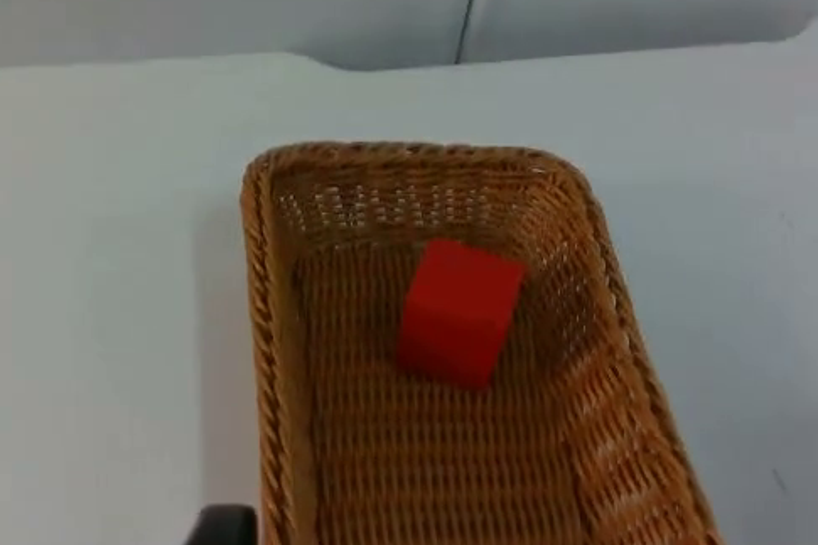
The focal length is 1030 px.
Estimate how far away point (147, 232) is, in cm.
59.3
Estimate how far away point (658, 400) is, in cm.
46.9
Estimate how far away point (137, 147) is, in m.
0.639
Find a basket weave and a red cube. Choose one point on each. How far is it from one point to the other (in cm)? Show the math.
Basket weave: at (520, 525), depth ≈ 47.5 cm
Red cube: at (462, 289), depth ≈ 49.3 cm
Gap across the image ≈ 11.1 cm
Depth gap = 49.3 - 47.5 = 1.8 cm
Distance = √(gap across the image² + depth gap²) = √(11.1² + 1.8²) = 11.2 cm
